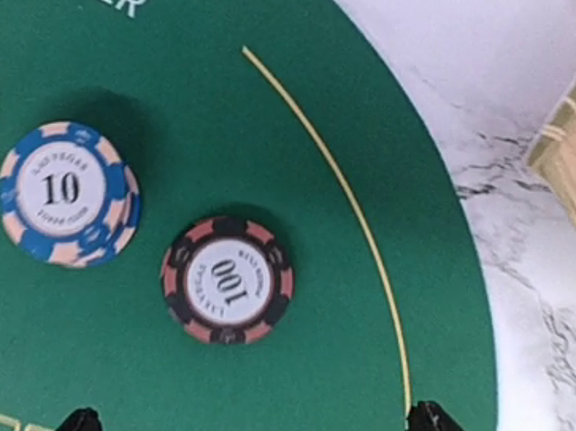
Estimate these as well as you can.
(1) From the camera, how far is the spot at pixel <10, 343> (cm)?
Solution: About 16.5 cm
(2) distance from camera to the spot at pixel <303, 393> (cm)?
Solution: About 17.9 cm
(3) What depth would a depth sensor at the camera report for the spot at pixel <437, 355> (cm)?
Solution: About 18.6 cm
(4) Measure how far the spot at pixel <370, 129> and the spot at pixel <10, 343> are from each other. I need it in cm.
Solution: About 14.2 cm
